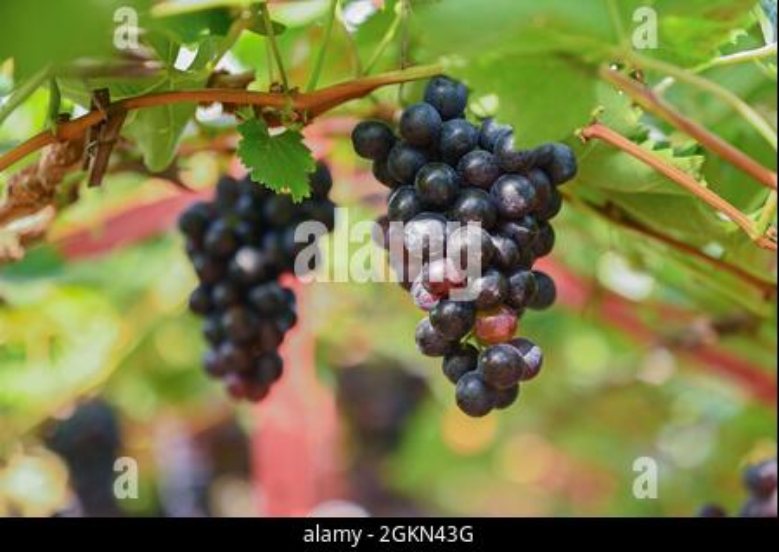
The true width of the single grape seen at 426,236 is eighteen millimetres.
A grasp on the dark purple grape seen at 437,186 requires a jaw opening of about twenty-one millimetres.
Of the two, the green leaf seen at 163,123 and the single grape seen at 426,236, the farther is the green leaf.
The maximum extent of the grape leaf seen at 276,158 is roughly forty-three millimetres.
